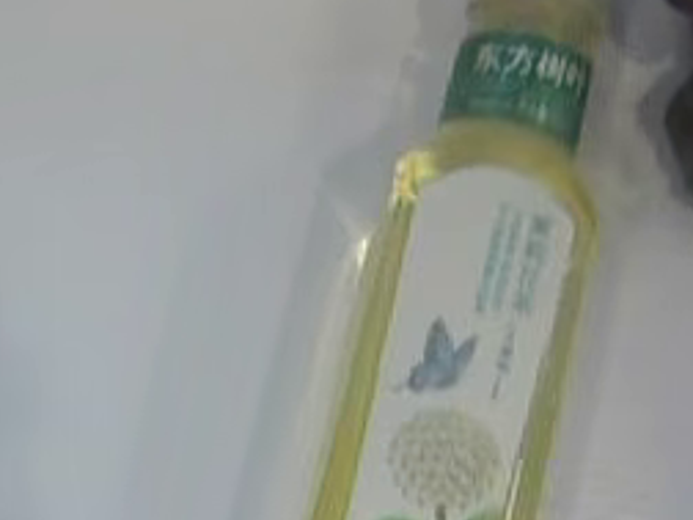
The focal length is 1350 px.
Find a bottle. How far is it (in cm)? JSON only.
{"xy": [482, 246], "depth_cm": 36.0}
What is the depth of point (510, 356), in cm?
35.4
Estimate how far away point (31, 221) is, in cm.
42.3
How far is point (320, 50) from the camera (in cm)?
43.7
